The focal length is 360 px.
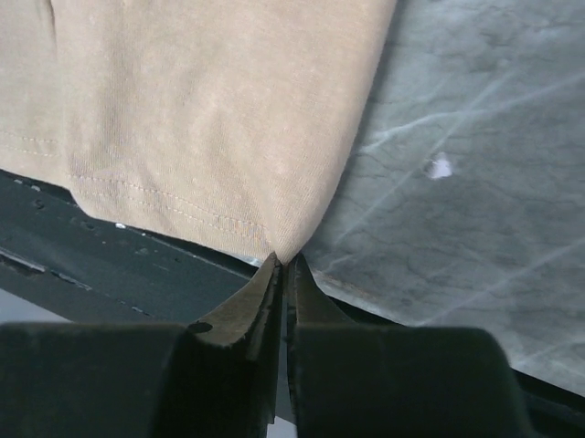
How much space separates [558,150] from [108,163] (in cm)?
15.1

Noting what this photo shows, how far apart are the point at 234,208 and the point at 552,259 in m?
0.109

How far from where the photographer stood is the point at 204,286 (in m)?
0.180

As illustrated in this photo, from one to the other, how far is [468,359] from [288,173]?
0.302 feet

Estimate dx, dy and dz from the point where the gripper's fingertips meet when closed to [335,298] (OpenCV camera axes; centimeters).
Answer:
(2.1, 1.7, 0.6)

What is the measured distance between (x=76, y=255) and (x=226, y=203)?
12.5cm

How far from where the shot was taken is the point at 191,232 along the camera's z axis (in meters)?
0.151

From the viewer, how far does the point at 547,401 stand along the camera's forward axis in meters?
0.147

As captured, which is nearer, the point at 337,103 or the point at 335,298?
the point at 337,103

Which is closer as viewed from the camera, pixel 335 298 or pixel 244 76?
pixel 244 76

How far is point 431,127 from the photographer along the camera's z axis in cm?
10.2

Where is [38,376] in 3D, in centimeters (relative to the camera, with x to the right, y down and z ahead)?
(-2.3, 1.4, 3.1)

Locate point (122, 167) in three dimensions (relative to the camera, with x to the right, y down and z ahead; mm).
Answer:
(-70, -20, 141)

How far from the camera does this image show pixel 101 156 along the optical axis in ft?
0.456

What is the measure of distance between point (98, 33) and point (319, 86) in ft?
0.246

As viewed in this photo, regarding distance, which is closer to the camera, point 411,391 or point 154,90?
point 411,391

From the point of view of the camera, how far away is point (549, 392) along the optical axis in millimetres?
145

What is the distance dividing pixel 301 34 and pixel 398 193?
5.6 cm

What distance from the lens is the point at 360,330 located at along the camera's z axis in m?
0.033

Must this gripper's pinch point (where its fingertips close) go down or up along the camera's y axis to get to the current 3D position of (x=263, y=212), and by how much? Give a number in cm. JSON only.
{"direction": "up", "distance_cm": 2.0}

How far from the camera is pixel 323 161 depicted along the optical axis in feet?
0.367

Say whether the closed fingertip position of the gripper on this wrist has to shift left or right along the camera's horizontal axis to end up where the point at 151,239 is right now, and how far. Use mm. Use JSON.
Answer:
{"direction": "left", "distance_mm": 67}

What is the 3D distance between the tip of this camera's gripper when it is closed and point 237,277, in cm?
3.2

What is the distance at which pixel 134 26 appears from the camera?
0.362 feet

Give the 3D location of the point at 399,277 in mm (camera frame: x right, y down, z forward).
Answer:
(38, 23, 136)

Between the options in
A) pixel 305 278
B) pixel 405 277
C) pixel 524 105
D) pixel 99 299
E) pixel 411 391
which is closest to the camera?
pixel 411 391

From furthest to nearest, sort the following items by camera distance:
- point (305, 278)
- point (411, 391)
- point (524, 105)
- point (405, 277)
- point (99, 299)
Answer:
point (99, 299), point (405, 277), point (305, 278), point (524, 105), point (411, 391)
